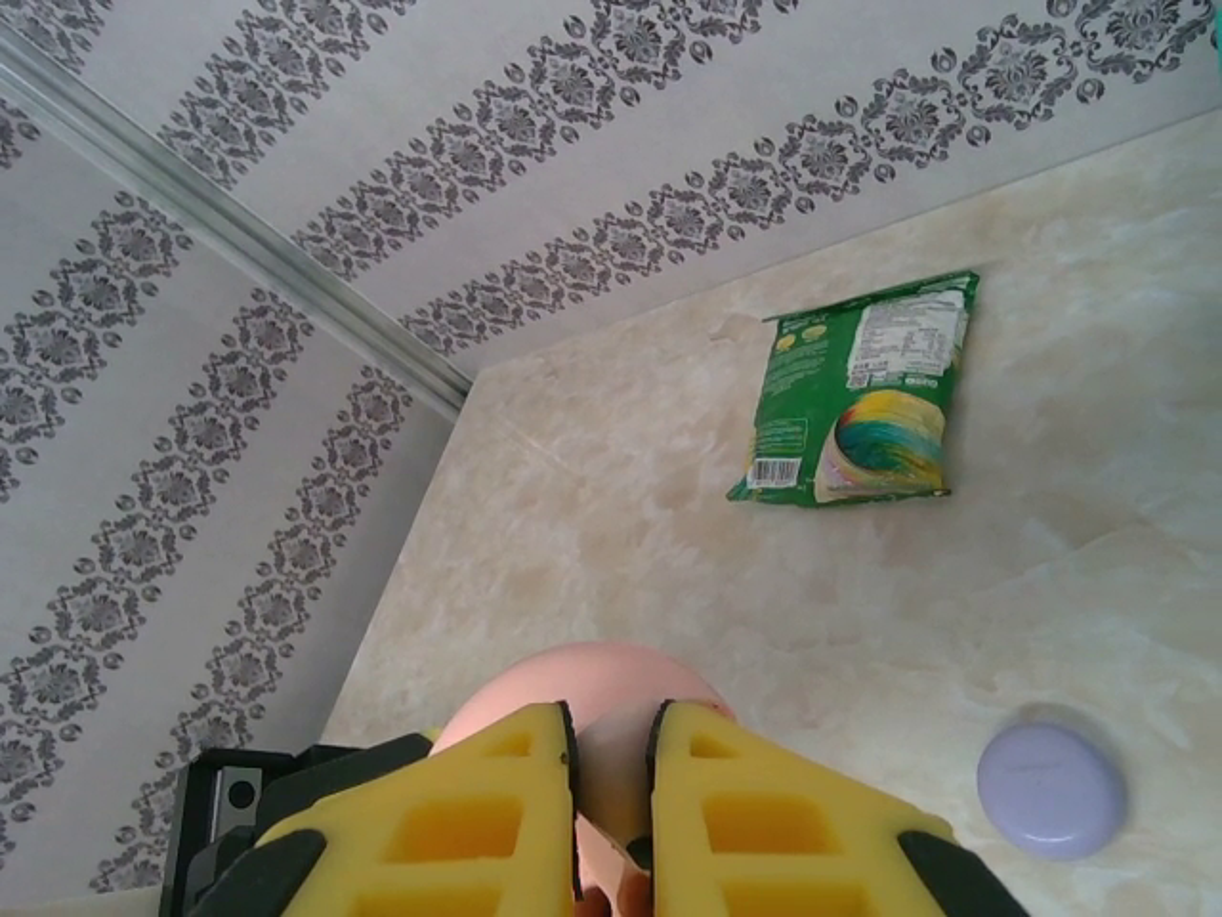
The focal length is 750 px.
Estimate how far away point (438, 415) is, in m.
0.89
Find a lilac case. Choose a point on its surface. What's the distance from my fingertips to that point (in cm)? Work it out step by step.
Where the fingertips would meet: pixel (616, 750), depth ≈ 9.3 cm
Lilac case: pixel (1047, 786), depth ≈ 28.1 cm
Forward = object depth − fingertip depth = 28.1 − 9.3 = 18.8 cm
Right of the fingertips ≈ 16.4 cm
Down from the fingertips ≈ 8.6 cm
Straight-line distance = √(forward² + right² + down²) = √(18.8² + 16.4² + 8.6²) = 26.4 cm
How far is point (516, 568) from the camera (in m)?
0.61
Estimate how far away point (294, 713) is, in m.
0.72
